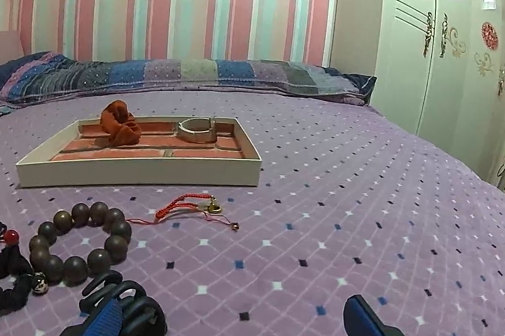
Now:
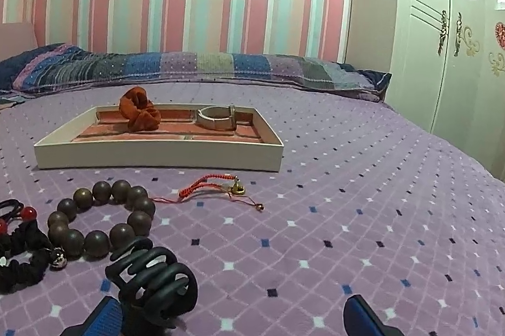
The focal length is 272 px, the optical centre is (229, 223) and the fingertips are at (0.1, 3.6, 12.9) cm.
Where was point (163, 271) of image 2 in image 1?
[132, 304]
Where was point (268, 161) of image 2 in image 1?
[246, 176]
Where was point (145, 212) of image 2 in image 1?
[121, 236]
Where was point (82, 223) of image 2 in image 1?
[62, 246]
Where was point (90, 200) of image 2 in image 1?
[70, 222]
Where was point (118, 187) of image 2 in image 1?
[96, 210]
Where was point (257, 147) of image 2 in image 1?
[235, 163]
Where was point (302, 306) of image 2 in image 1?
[273, 330]
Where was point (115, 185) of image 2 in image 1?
[93, 208]
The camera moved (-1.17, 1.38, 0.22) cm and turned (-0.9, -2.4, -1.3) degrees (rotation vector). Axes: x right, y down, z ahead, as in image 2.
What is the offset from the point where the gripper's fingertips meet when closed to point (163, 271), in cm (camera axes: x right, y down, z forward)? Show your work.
Match in image 1: (132, 304)
Lens distortion: too large to triangulate
Depth by eye ~ 12.0 cm
Right of the camera = (x - centre x) * depth / focal length = (163 - 229) * 12.0 / 272 = -2.9 cm
Down from the camera = (y - centre y) * depth / focal length = (271 - 223) * 12.0 / 272 = 2.1 cm
Offset = (right, down, depth) - fingertips = (-2.9, 2.1, 12.0) - (0.1, 3.6, 12.9) = (-3.0, -1.5, -0.9) cm
Would the fingertips close on that exact spot? maybe
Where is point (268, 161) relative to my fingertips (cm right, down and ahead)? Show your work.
Match in image 1: (246, 176)
Lens distortion: too large to triangulate
Depth by eye ~ 31.9 cm
Right of the camera = (x - centre x) * depth / focal length = (268 - 229) * 31.9 / 272 = 4.6 cm
Down from the camera = (y - centre y) * depth / focal length = (161 - 223) * 31.9 / 272 = -7.3 cm
Offset = (right, down, depth) - fingertips = (4.6, -7.3, 31.9) - (0.1, 3.6, 12.9) = (4.5, -10.9, 19.0) cm
Would the fingertips close on that exact spot? no
